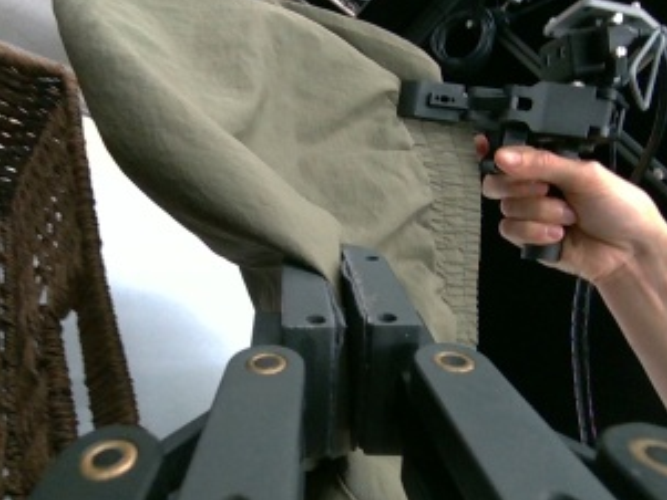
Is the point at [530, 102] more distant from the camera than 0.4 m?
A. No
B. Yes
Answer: A
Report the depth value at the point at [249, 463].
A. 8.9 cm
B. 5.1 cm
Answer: B
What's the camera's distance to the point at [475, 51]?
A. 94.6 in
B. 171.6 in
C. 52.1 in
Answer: C
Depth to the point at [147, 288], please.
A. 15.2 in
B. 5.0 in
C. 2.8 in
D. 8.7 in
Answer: A
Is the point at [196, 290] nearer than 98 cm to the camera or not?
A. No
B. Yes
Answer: B
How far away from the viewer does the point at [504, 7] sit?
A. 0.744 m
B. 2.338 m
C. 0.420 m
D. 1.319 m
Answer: D
